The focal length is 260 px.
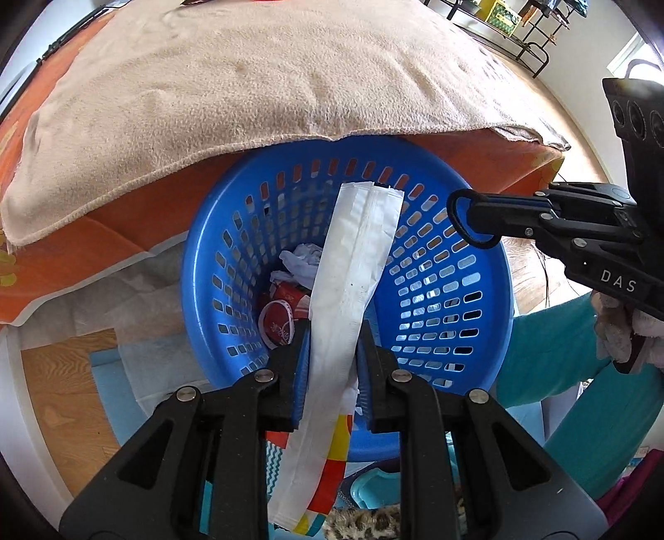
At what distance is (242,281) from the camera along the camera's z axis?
0.252 m

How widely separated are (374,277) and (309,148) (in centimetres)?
12.5

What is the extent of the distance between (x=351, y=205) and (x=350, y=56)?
0.121 m

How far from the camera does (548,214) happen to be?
0.317 ft

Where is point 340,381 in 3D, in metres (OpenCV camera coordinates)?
(0.003, 0.048, 0.097)

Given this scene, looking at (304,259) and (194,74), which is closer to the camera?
(194,74)

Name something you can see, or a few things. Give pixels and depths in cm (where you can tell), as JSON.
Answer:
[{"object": "blue basket", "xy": [477, 299], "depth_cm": 20.5}, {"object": "white wrapper", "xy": [353, 291], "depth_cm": 11.4}, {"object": "small black ring", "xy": [471, 224]}]

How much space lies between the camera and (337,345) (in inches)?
3.98

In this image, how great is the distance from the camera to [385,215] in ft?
0.456

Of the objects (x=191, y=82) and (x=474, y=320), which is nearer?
(x=191, y=82)

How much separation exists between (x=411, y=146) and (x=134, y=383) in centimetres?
49.5

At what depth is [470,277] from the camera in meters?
0.220

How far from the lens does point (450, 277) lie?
250 mm

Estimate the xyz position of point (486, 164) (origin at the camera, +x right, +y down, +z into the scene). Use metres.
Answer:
(0.190, -0.122, 0.259)

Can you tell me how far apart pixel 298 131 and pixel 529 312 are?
27.02 inches

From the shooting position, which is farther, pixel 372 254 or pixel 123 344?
pixel 123 344

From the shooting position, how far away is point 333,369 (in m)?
0.098

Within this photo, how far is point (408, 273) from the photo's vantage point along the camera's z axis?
0.322 metres
